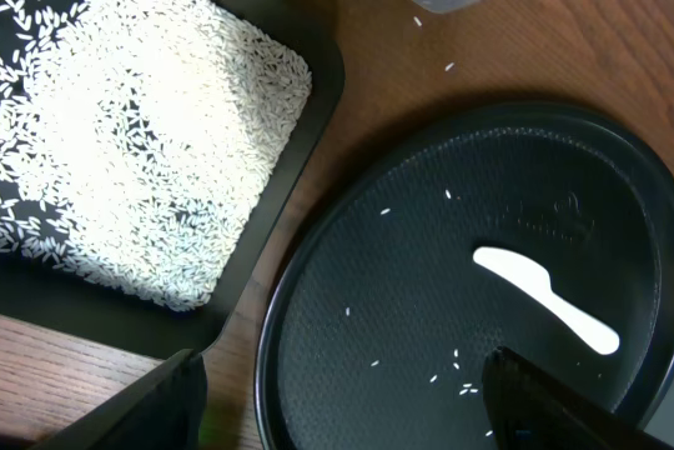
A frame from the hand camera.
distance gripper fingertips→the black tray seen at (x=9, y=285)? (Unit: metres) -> 0.201 meters.
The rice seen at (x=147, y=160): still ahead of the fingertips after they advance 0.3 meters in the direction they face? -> No.
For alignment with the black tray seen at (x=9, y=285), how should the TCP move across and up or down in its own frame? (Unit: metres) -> Left by 0.170 meters / down by 0.044 meters.
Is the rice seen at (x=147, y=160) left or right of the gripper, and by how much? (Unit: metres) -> Left by 0.106 meters.
